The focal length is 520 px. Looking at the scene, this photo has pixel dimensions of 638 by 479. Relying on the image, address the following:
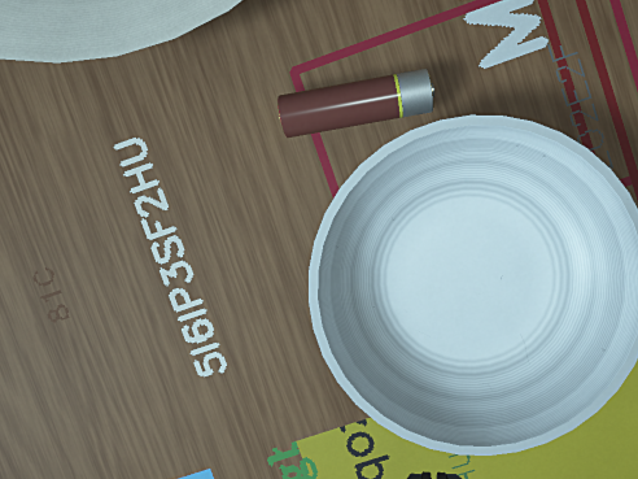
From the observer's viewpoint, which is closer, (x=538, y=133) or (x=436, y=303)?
(x=538, y=133)

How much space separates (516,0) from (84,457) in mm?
226

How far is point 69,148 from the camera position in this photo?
0.191 metres

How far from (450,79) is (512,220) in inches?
2.07

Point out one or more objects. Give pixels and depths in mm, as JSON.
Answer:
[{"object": "bowl", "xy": [481, 284], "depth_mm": 176}, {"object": "battery", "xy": [355, 103], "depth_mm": 165}]

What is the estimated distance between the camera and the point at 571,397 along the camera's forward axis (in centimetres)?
16.4

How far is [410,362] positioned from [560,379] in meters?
0.050

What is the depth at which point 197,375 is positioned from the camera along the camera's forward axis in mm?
195

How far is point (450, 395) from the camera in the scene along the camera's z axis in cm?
17.6

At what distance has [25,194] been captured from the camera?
19.5 cm

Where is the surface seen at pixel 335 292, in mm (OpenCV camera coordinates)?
(5, 17, 171)

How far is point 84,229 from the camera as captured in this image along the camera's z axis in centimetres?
19.4

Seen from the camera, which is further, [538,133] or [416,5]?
[416,5]

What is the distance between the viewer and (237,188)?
186 millimetres

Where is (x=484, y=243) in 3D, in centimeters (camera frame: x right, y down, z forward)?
(5.7, 0.1, 17.5)

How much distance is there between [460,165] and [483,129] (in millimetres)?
17

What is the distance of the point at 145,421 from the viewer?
199mm
